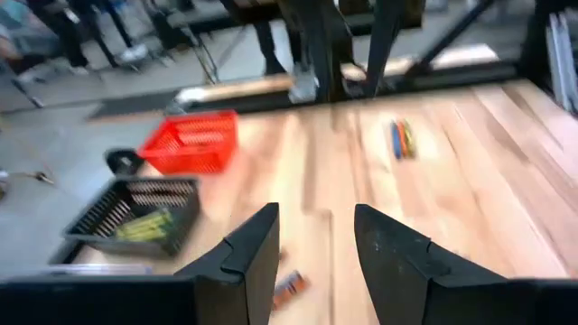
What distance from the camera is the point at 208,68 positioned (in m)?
1.104

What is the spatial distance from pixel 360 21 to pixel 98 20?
14.434ft

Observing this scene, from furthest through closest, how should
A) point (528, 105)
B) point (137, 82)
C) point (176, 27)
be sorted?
point (137, 82)
point (176, 27)
point (528, 105)

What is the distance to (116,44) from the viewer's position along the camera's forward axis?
13.464ft

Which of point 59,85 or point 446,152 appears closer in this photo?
point 446,152

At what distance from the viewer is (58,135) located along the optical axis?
9.319ft

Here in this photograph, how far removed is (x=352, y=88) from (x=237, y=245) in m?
0.562

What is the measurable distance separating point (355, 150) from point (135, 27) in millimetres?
5112

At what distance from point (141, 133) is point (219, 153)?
2.410 m

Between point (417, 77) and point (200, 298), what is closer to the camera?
point (200, 298)

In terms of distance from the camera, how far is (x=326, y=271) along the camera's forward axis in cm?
32.5

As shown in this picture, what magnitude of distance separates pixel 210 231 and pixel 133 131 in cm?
260.0

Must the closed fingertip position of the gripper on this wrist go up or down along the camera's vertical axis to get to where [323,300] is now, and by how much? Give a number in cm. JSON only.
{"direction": "down", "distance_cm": 12.1}

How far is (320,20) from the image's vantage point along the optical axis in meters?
0.185

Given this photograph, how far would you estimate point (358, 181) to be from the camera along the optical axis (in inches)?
16.58

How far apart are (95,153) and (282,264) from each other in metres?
2.653

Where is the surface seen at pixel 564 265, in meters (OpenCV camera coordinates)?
(0.265, 0.098, 0.281)

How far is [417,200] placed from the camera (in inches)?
14.72

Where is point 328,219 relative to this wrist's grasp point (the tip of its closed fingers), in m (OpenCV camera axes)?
(0.037, 0.052, 0.269)

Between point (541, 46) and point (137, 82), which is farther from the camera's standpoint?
point (137, 82)

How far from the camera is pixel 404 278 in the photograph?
69 mm

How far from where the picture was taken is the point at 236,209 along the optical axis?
1.395 feet

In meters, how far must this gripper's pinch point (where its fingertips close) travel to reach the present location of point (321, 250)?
0.252

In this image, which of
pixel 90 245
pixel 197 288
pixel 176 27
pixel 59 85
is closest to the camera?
pixel 197 288

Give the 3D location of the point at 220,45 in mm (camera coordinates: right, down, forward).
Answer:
(-944, -1595, 3888)

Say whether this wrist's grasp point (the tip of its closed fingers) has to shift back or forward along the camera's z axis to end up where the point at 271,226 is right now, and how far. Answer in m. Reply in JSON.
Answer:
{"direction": "back", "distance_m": 0.026}

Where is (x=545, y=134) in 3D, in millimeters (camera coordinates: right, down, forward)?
(368, -45, 420)
